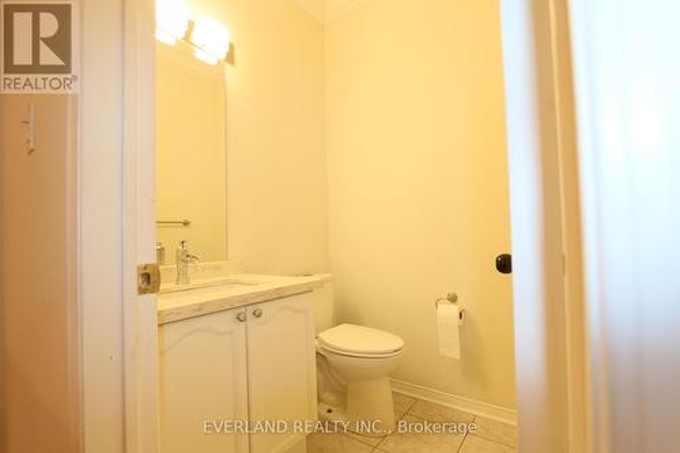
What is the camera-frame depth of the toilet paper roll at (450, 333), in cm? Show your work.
Opposite edges: (448, 301), (448, 357)
Physical size parallel to the image plane ≈ 28.7 cm
Apparent size = 357 - 301 = 56 px
Focal length ≈ 300 px
Depth = focal length × physical size / apparent size = 300 × 28.7 / 56 = 153.8 cm
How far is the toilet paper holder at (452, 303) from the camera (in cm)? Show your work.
Opposite edges: (435, 308), (463, 308)
Physical size parallel to the image plane ≈ 15.6 cm
Apparent size = 463 - 435 = 28 px
Depth = focal length × physical size / apparent size = 300 × 15.6 / 28 = 167.1 cm
